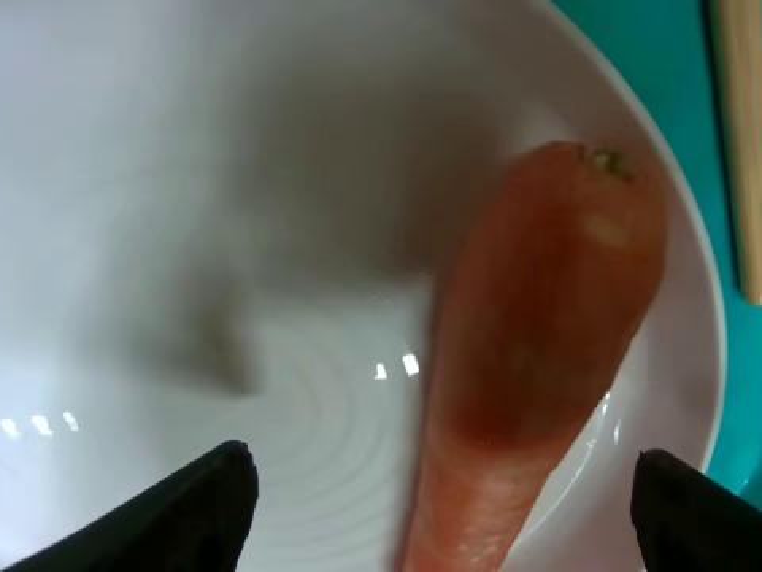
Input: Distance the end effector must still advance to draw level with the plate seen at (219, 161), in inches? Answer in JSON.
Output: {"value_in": 0.8}
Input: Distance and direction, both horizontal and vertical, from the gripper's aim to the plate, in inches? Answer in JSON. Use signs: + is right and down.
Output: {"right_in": -1.5, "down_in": -2.1}
